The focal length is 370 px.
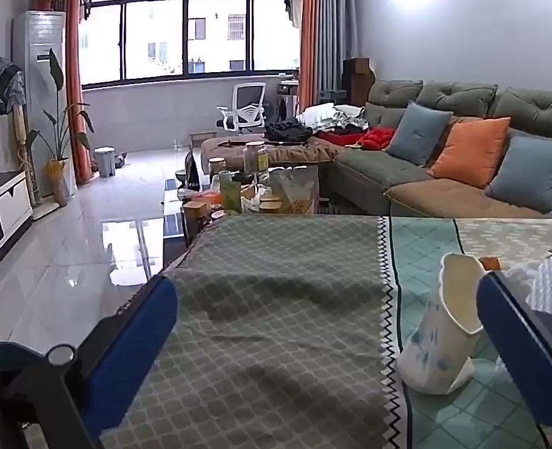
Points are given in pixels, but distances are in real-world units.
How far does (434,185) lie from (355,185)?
0.562m

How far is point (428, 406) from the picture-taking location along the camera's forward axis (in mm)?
196

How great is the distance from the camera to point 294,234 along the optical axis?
0.439 metres

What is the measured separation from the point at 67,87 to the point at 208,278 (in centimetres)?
357.0

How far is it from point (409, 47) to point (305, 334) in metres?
3.153

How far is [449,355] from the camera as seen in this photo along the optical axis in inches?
7.28

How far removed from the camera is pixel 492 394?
19.4 centimetres

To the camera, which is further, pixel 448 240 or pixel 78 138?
pixel 78 138

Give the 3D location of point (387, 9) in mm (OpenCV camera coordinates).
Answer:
(1022, -2023, 2969)

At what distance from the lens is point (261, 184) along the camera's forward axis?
147.1 cm

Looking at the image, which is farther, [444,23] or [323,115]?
[323,115]

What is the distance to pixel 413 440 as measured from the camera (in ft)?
0.574

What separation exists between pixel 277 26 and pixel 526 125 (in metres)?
4.036

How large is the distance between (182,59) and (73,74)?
1.837 meters

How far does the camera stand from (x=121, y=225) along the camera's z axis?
2.443 meters

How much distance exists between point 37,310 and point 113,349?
1818 mm

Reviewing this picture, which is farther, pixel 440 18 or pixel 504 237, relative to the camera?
pixel 440 18

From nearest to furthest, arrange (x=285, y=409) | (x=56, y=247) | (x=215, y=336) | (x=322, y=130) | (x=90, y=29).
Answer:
(x=285, y=409) → (x=215, y=336) → (x=56, y=247) → (x=322, y=130) → (x=90, y=29)

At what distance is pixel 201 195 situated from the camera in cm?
140.0

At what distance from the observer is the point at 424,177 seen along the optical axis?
1853 millimetres

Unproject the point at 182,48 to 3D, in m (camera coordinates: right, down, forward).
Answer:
(-1.323, -2.274, 4.449)

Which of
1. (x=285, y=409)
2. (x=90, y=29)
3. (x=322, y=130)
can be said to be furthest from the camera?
(x=90, y=29)

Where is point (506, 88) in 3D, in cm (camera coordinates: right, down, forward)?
(140.5, -81.2, 184.3)
